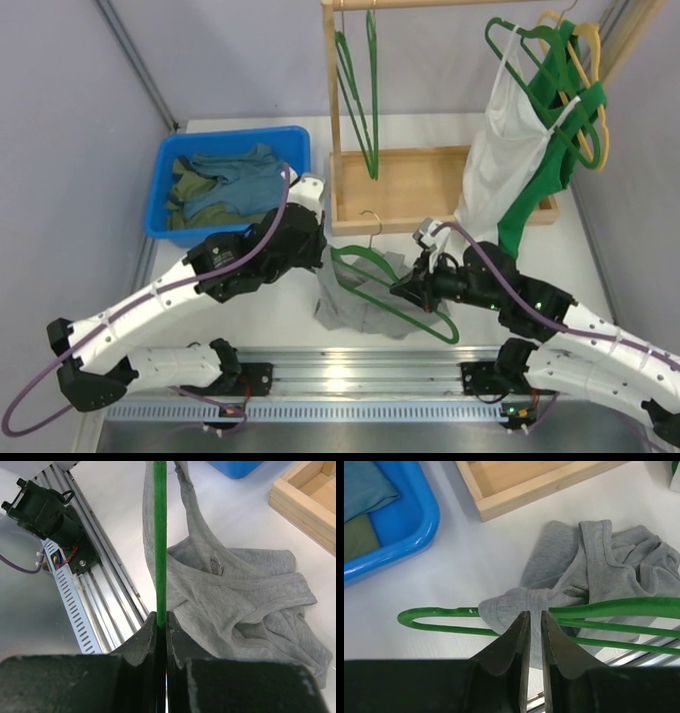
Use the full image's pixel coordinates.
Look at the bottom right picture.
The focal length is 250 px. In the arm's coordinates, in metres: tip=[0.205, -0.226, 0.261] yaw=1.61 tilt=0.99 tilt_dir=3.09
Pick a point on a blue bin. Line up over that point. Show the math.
Blue bin: pixel (427, 527)
Going straight down, the gripper lands at: (516, 614)
Error right in the picture ≈ -0.101 m
Error up in the picture ≈ 0.094 m
Picture right, in the arm's axes = (cos(yaw), sin(yaw)) = (cos(1.61), sin(1.61)) = (-0.039, 0.999)
Picture up, in the arm's axes = (-sin(yaw), cos(yaw)) = (-0.999, -0.039)
Move = error right · picture right + error up · picture up = -0.101 · (-0.039, 0.999) + 0.094 · (-0.999, -0.039) = (-0.090, -0.105) m
Target = tip + move = (0.205, -0.226) + (-0.090, -0.105) = (0.115, -0.331) m
Distance to move = √((-0.090)² + (-0.105)²) = 0.138 m
Lined up to begin with (within 0.02 m)? 0.138 ≥ 0.02, so no
